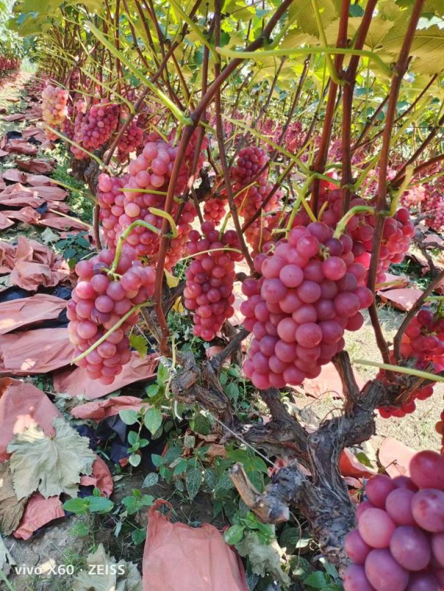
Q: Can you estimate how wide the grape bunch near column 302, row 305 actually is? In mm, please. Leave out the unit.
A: 173
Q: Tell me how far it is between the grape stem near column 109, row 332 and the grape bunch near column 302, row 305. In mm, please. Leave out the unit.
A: 232
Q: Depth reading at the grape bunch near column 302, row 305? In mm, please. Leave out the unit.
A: 522
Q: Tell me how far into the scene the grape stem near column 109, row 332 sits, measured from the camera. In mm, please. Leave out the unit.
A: 610
